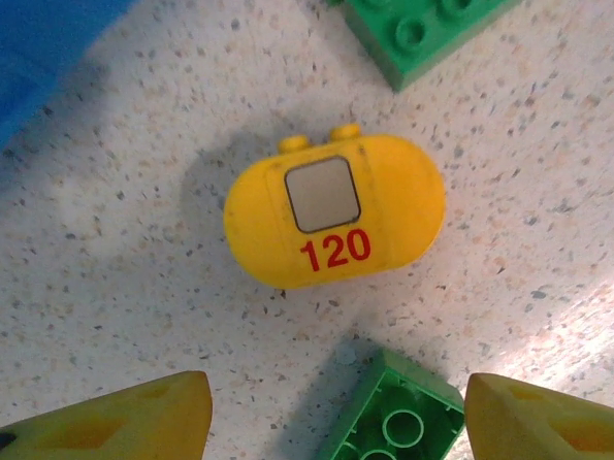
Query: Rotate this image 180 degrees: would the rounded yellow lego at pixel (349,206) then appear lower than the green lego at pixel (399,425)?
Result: yes
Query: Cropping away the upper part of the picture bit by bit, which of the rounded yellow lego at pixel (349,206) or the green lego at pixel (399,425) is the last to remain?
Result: the green lego
